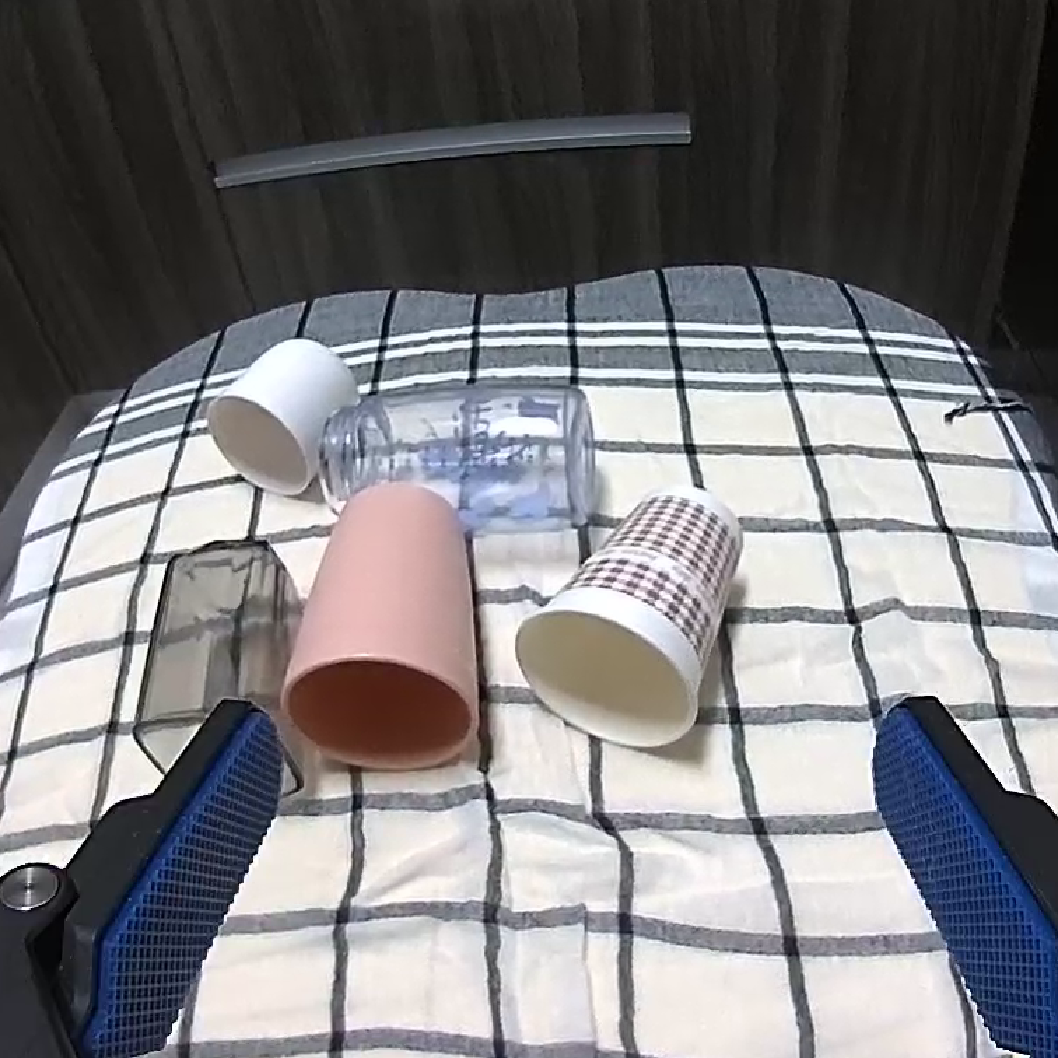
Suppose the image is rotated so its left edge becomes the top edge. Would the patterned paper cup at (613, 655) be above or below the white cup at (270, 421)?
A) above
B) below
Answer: B) below
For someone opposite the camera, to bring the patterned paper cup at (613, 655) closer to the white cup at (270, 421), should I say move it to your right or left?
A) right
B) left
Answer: A) right
